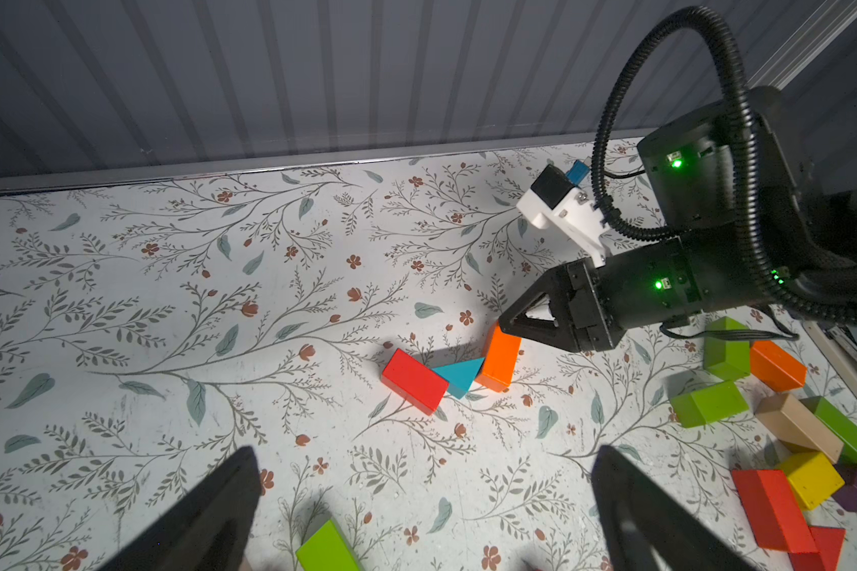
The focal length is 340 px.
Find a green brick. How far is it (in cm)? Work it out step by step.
Position in the image: (713, 403)
Edge pixels: (676, 414), (741, 395)
Span in pixels = sqrt((741 - 676)**2 + (414 - 395)**2) = 68 px
Actual span ~ 6.7 cm
Distance = focal length * actual span / span in pixels = 340 * 6.7 / 68 = 33.5 cm
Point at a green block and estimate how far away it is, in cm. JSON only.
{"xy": [824, 412], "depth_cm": 36.3}
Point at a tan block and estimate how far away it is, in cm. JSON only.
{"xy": [784, 414], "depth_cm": 35.7}
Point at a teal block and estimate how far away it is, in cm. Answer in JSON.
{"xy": [459, 374], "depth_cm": 32.3}
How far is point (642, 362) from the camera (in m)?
0.392
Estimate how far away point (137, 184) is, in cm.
39.8
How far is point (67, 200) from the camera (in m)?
0.375
